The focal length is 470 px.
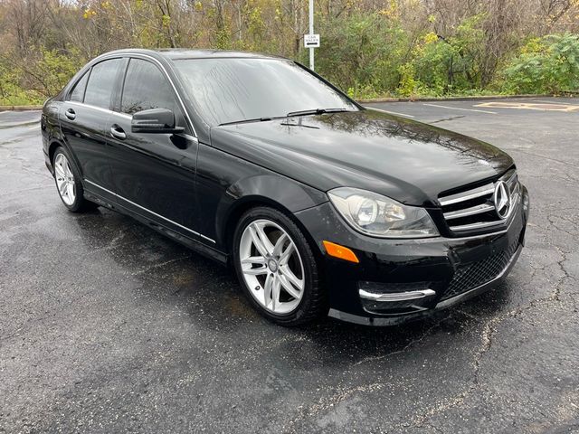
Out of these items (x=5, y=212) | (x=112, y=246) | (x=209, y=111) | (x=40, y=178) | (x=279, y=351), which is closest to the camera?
(x=279, y=351)

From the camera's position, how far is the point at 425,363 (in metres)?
2.39

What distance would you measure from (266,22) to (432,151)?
1773cm

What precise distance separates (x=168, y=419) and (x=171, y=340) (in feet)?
2.09

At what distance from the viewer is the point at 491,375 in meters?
2.29

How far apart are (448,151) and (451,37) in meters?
15.8

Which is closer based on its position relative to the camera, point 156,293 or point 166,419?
point 166,419

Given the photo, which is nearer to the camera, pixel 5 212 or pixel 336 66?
pixel 5 212

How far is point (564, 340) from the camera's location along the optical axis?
254cm

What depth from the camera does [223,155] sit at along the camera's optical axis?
2.86 meters

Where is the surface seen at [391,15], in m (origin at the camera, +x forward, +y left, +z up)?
(17.80, -3.89, 7.69)

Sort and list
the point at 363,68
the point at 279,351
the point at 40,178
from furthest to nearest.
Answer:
the point at 363,68, the point at 40,178, the point at 279,351

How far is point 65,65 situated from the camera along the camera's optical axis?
19594 mm

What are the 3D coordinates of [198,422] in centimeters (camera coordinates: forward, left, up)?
(206, 40, -91)

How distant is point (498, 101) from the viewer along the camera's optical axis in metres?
14.4

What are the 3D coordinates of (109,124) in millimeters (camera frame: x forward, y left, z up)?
(3793, 1461, 755)

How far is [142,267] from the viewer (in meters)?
3.61

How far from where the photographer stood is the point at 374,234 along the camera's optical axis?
2289 millimetres

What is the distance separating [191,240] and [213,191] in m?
0.53

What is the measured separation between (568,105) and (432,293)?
1293cm

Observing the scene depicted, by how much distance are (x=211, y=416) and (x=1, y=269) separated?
8.07 feet

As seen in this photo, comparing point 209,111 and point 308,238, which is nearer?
point 308,238

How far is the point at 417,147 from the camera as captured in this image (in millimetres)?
2844
